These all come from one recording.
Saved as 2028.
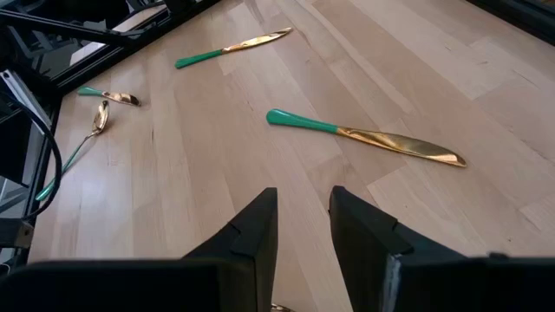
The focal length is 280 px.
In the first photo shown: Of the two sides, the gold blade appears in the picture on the right.
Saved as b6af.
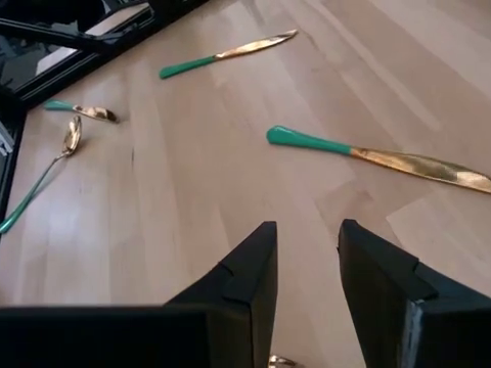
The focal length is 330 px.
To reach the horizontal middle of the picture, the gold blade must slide left.
